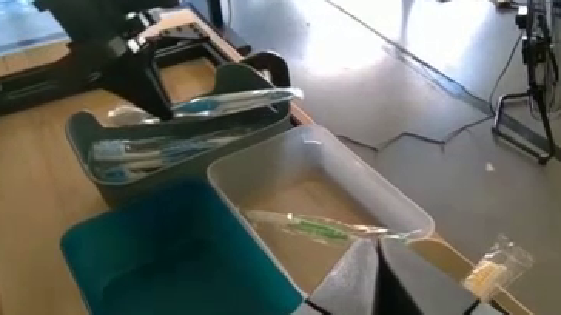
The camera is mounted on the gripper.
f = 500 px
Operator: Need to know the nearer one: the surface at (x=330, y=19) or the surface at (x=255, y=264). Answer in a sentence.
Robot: The surface at (x=255, y=264) is the nearer one.
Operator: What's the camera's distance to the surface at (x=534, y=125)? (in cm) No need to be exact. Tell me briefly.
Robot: About 195 cm.
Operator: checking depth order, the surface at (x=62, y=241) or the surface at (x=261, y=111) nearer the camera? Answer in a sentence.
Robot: The nearer one is the surface at (x=62, y=241).
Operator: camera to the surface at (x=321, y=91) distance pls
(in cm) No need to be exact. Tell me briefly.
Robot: 231 cm from the camera.
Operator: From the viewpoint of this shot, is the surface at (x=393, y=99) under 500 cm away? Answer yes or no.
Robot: yes
